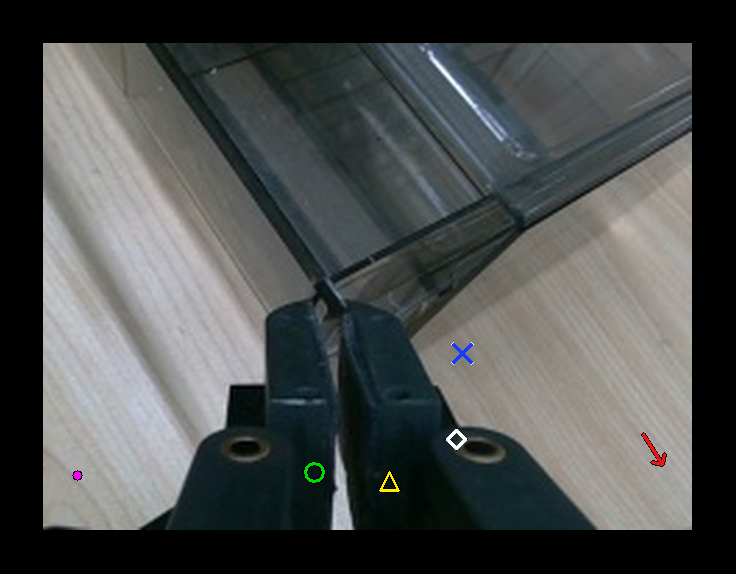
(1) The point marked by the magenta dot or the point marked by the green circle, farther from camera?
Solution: The point marked by the magenta dot
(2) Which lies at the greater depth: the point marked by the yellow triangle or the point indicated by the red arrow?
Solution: The point indicated by the red arrow
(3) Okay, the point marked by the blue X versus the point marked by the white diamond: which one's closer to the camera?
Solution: The point marked by the white diamond
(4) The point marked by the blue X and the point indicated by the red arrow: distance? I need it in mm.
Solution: ~79 millimetres
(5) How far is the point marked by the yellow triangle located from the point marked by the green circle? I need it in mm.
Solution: ~10 millimetres
